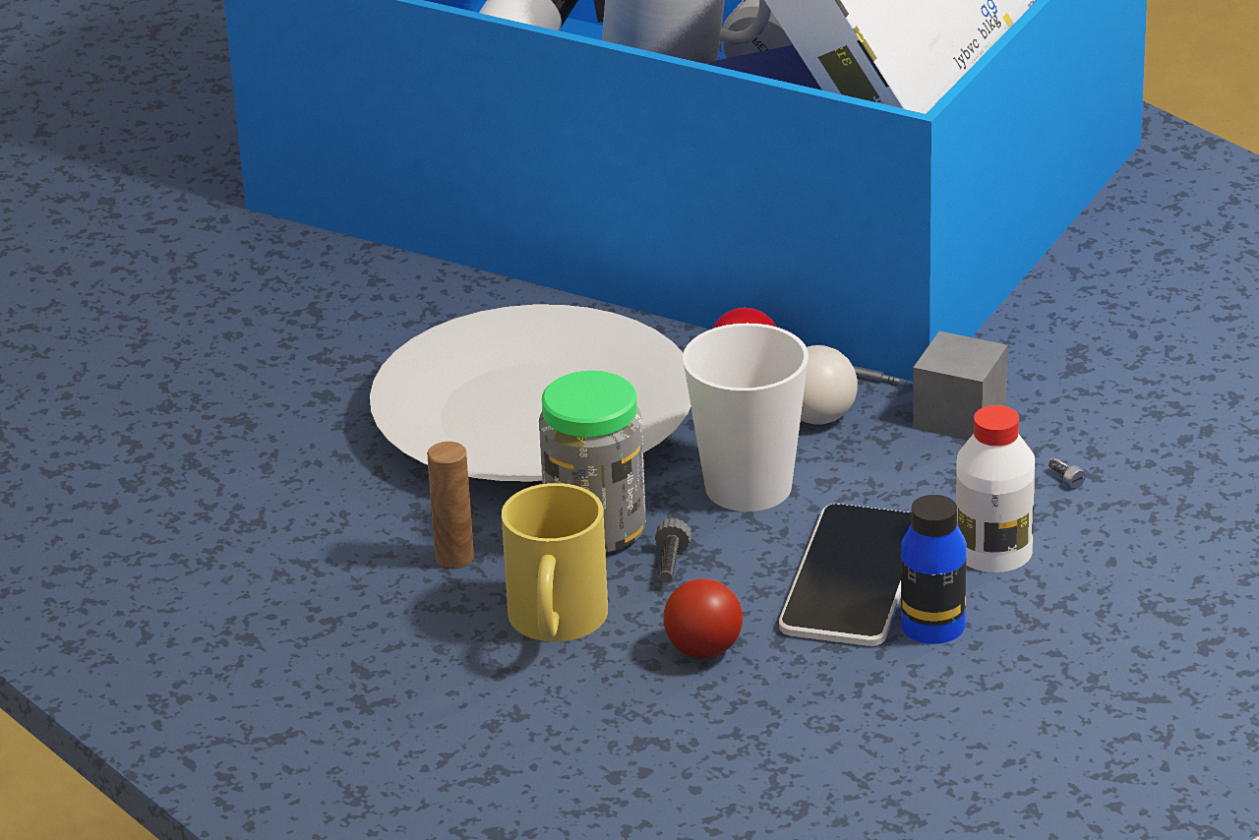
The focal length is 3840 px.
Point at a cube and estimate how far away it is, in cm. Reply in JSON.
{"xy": [957, 384], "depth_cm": 272.2}
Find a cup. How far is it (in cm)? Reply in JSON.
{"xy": [747, 411], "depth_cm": 262.1}
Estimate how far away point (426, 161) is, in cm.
293.8
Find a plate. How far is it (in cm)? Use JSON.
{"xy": [506, 379], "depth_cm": 282.7}
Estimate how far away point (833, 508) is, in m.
2.665
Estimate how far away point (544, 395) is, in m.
2.605
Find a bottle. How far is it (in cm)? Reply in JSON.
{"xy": [933, 572], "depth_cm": 251.1}
